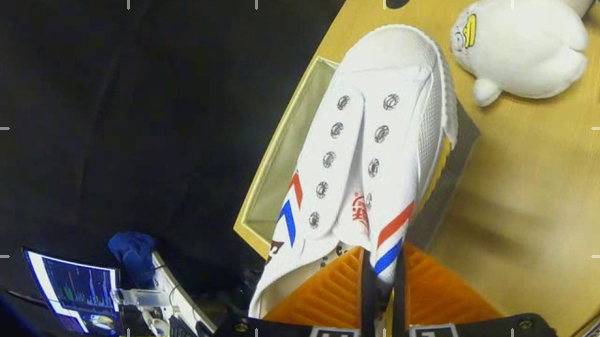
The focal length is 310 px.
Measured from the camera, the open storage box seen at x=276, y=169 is 39.6 centimetres away.
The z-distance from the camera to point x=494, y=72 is 29.5 centimetres.
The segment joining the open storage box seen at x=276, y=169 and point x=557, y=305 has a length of 42.1 centimetres.
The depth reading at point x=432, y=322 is 7.9 centimetres.
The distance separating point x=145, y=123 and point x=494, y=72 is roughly 85.0 centimetres.
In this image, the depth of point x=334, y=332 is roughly 7.6 centimetres.
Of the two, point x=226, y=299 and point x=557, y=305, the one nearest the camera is point x=557, y=305.
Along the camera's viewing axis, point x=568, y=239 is 26.3 centimetres out.
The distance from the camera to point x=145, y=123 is 80.1 centimetres.
